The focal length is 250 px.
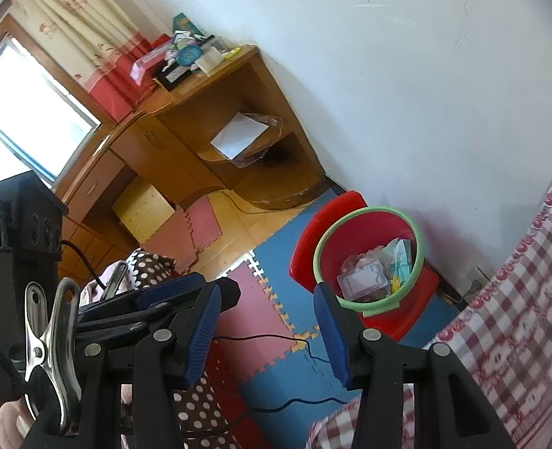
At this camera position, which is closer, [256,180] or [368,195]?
[368,195]

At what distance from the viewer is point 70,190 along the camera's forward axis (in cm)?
127.0

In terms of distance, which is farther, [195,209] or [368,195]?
[195,209]

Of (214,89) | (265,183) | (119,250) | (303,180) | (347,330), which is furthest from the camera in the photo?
(119,250)

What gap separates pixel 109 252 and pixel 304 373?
164.3cm

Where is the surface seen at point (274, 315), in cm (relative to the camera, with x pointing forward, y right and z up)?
(104.9, -0.6, -40.9)

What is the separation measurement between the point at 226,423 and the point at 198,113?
1.294 m

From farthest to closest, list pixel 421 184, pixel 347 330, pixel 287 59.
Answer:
pixel 287 59, pixel 421 184, pixel 347 330

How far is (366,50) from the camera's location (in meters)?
0.321

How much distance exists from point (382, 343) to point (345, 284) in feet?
1.825

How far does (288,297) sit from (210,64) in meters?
0.992

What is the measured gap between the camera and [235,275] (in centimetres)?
126.7

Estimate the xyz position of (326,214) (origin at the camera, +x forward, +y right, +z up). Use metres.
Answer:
(0.602, 0.125, 0.025)

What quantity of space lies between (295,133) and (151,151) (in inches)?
36.14

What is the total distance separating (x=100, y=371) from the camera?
0.051 metres

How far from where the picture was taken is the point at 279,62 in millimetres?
612

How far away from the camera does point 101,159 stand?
4.021 feet

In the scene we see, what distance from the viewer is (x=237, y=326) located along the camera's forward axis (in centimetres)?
110.2

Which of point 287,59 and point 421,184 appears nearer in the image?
point 421,184

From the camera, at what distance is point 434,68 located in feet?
0.769

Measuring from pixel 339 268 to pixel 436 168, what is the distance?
0.351 metres

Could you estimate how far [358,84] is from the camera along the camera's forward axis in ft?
1.392

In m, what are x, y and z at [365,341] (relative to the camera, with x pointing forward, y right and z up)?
(0.072, 0.031, -0.039)
